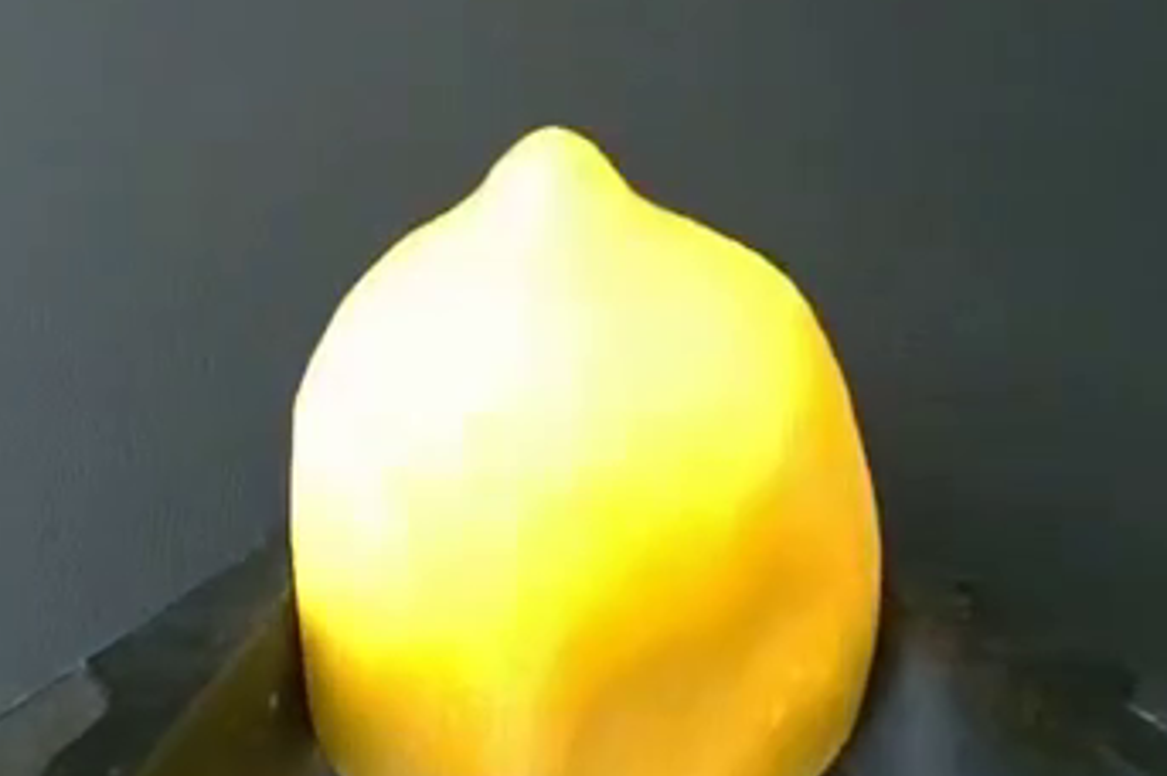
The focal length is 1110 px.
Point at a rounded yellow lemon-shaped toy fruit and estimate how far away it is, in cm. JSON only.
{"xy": [583, 539], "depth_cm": 7.2}
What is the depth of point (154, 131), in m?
0.118
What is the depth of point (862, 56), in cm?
11.4
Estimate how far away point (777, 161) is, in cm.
11.4
